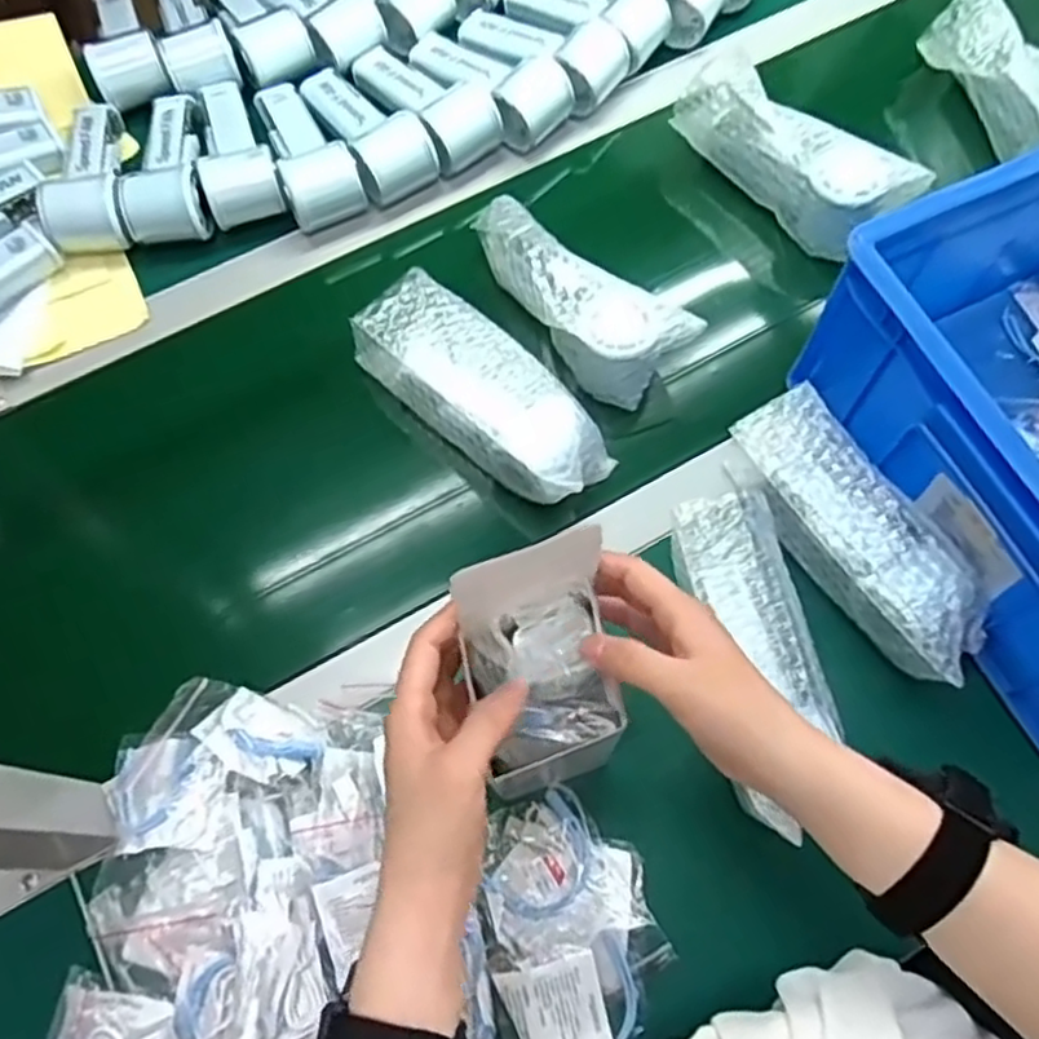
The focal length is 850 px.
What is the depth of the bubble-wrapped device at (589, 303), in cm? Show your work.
Endpoints: (478, 213), (685, 345)
True size ~ 18.8 cm
Apparent size = sqrt((685 - 478)**2 + (345 - 213)**2) = 246 px
Depth = focal length * true size / apparent size = 850 * 18.8 / 246 = 65.0 cm
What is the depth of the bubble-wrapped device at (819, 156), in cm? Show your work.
Endpoints: (696, 75), (902, 205)
True size ~ 20.0 cm
Apparent size = sqrt((902 - 696)**2 + (205 - 75)**2) = 244 px
Depth = focal length * true size / apparent size = 850 * 20.0 / 244 = 69.7 cm
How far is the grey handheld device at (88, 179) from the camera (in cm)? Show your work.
Endpoints: (78, 108), (86, 255)
True size ~ 12.3 cm
Apparent size = sqrt((86 - 78)**2 + (255 - 108)**2) = 147 px
Depth = focal length * true size / apparent size = 850 * 12.3 / 147 = 71.1 cm
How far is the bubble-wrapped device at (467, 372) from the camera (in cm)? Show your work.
Endpoints: (375, 298), (591, 485)
True size ~ 20.9 cm
Apparent size = sqrt((591 - 375)**2 + (485 - 298)**2) = 286 px
Depth = focal length * true size / apparent size = 850 * 20.9 / 286 = 62.1 cm
